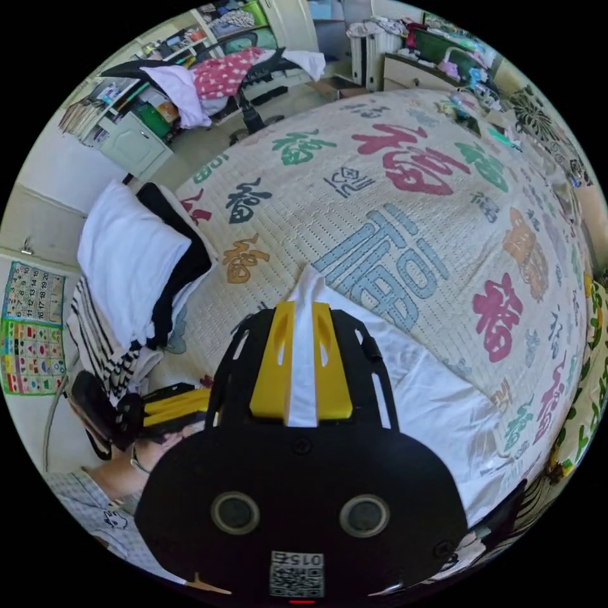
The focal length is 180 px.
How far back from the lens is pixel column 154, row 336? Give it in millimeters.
199mm
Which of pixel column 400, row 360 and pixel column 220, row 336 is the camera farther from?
Pixel column 220, row 336
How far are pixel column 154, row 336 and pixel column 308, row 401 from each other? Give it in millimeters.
233mm
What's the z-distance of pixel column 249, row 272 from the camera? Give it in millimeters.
236mm
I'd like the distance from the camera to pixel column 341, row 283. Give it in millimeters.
218mm
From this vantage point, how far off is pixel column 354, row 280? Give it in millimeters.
216mm
